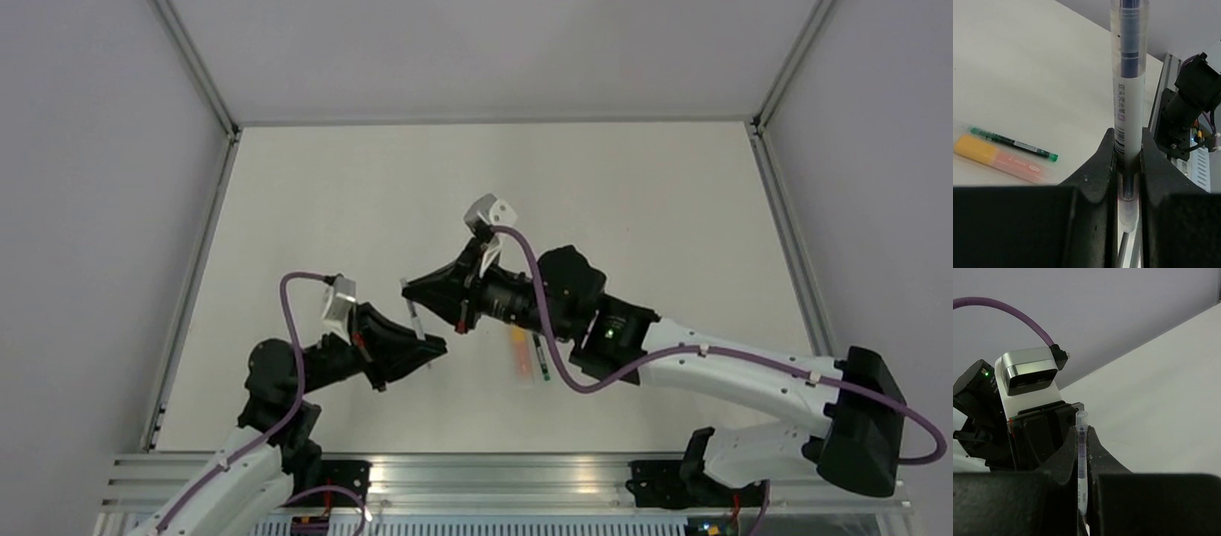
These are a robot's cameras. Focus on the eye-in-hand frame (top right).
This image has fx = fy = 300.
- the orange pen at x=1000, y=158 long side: 4 inches
